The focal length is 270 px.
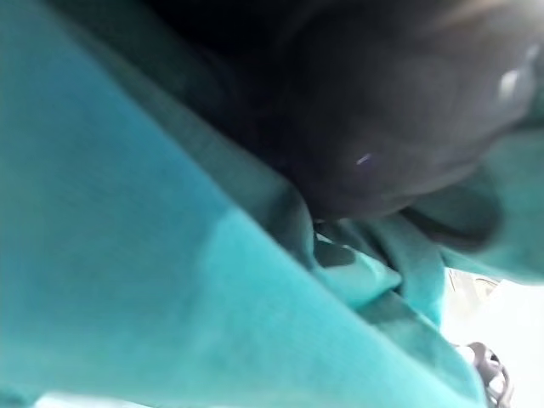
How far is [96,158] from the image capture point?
0.151ft

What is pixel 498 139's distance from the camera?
64mm

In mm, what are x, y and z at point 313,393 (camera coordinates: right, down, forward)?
(8, 41, 62)

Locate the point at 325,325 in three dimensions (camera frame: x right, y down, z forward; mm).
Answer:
(11, 25, 63)

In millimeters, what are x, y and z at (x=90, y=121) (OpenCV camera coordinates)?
(-32, -17, 45)

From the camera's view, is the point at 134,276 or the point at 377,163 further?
the point at 377,163

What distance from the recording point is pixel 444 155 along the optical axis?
6.5 cm

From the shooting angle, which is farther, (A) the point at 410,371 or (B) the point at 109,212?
(A) the point at 410,371

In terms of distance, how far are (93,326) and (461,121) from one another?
82mm

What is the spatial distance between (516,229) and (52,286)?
0.118 m

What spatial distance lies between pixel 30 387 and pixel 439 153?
9.6cm

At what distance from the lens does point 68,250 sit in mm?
42

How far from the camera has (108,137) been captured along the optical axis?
0.047m

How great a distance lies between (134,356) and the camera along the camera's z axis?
47mm

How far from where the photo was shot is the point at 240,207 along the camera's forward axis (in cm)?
6.5

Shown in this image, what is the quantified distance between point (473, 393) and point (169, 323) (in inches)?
4.57

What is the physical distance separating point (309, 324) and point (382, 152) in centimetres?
4.6

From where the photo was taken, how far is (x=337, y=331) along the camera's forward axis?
64 mm

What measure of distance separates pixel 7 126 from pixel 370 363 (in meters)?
0.086

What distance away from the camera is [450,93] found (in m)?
0.052
